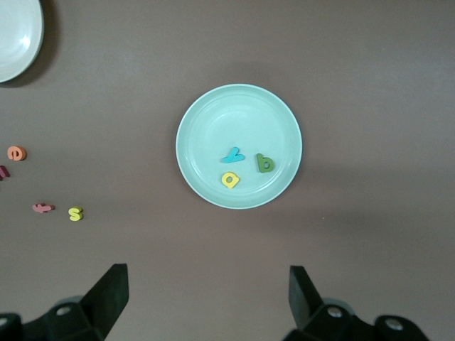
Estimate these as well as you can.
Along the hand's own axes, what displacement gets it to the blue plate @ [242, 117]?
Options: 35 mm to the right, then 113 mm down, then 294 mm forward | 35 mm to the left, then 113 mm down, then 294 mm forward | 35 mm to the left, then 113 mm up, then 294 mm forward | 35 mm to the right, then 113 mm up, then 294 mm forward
35 mm to the right, then 113 mm up, then 294 mm forward
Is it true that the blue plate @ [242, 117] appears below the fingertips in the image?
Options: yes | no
no
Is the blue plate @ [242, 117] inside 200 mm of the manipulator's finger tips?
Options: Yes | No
No
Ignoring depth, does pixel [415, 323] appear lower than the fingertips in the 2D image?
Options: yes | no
yes
